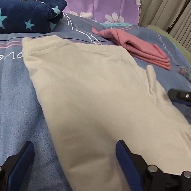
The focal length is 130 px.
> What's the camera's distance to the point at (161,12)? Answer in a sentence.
In this image, the depth of the point at (161,12) is roughly 109.0 centimeters.
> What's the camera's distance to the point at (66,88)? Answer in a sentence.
In this image, the depth of the point at (66,88) is roughly 14.0 centimeters.
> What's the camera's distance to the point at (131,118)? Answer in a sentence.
In this image, the depth of the point at (131,118) is roughly 16.1 centimeters.
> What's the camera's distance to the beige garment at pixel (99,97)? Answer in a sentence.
In this image, the depth of the beige garment at pixel (99,97) is roughly 16.6 centimeters.
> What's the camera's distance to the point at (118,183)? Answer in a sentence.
In this image, the depth of the point at (118,183) is roughly 10.1 centimeters.
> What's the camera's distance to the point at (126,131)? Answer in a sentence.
In this image, the depth of the point at (126,131) is roughly 14.5 centimeters.
